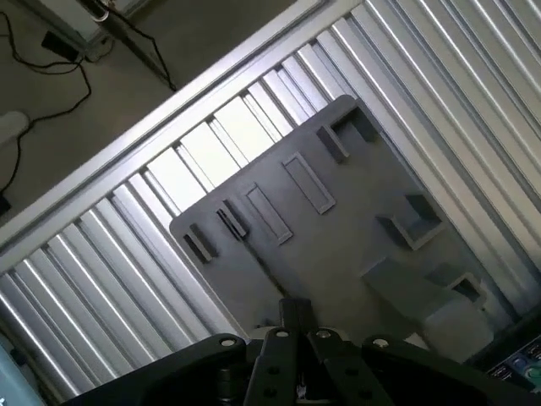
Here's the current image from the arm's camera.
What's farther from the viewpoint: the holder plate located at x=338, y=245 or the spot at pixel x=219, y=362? The holder plate located at x=338, y=245
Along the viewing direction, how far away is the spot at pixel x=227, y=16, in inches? Roughly 44.4 inches
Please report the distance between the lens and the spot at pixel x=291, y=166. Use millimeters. Roughly 296 millimeters
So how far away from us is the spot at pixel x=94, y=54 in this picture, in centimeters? Roughly 114.2 centimeters
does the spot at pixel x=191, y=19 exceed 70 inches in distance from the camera No
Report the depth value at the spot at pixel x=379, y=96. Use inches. Roughly 12.2 inches
